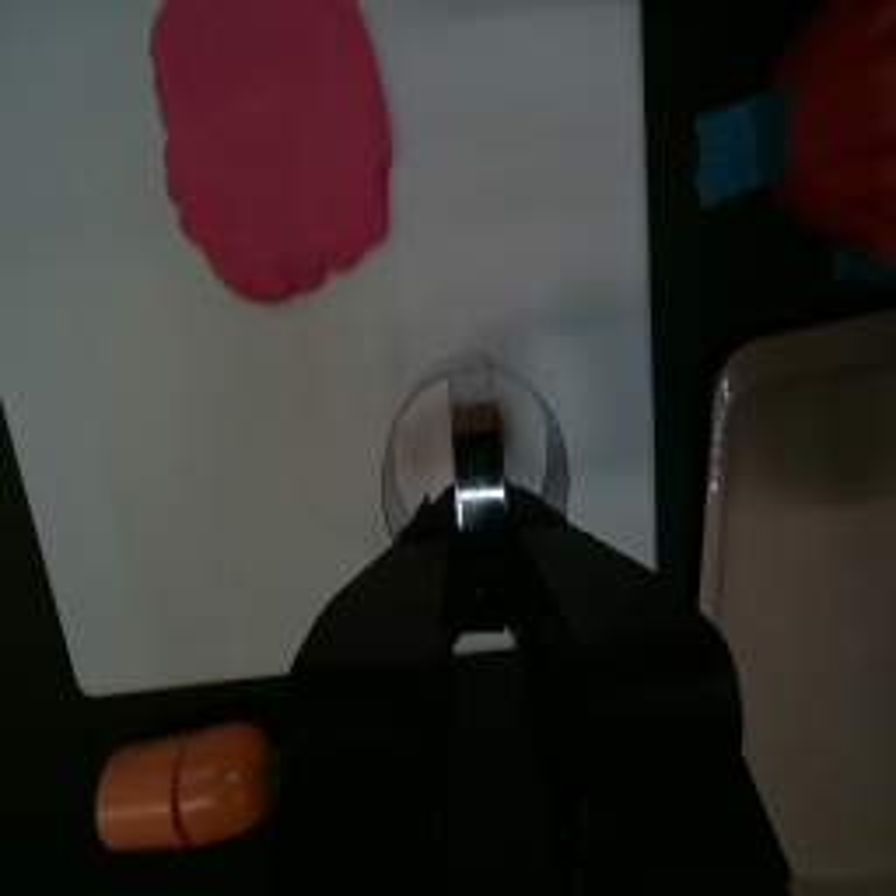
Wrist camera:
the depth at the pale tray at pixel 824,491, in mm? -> 226 millimetres.
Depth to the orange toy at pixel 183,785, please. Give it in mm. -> 238 millimetres.
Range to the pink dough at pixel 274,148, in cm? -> 20.3 centimetres.
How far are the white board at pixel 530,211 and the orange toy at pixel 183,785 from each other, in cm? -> 23.3 centimetres.
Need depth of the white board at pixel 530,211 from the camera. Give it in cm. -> 20.5 centimetres.
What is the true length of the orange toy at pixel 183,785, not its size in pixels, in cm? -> 7.8 centimetres.
